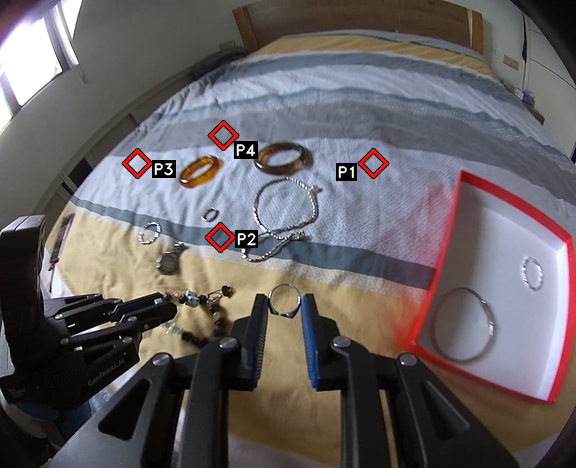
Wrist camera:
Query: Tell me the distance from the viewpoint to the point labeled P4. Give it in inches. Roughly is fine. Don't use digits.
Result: Sixteen inches.
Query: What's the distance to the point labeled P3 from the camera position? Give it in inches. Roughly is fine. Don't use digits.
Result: Seventeen inches.
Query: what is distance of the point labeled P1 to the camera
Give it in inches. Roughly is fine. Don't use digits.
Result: Ten inches.
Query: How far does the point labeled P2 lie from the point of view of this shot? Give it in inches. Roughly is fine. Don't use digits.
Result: Ten inches.
